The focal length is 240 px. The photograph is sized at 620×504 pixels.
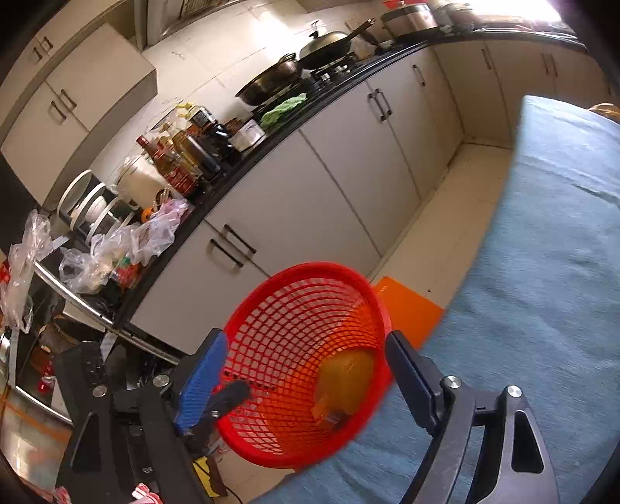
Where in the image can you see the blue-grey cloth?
[543, 271]

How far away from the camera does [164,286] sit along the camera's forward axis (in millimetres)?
590

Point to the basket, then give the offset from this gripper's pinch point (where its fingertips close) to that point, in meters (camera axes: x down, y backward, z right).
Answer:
(295, 310), offset (0.018, -0.171, -0.014)

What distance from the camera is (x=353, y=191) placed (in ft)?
2.726

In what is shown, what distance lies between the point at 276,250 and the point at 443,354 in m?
0.657

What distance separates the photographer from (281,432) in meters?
0.218

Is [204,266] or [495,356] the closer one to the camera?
[495,356]

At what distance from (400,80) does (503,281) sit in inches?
43.02

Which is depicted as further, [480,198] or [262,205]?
[480,198]

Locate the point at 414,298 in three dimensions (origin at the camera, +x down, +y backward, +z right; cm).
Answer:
(4.9, -34.9, 17.4)

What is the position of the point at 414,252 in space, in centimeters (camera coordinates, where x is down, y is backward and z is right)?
(-7.1, -103.1, 50.8)

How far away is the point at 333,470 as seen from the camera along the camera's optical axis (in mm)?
117

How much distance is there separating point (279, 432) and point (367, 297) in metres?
0.178

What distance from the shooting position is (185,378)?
74 millimetres

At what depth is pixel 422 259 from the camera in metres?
0.981

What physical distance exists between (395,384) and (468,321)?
0.212 feet

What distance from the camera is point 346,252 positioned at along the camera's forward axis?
36.31 inches

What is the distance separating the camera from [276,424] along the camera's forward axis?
23.0 cm
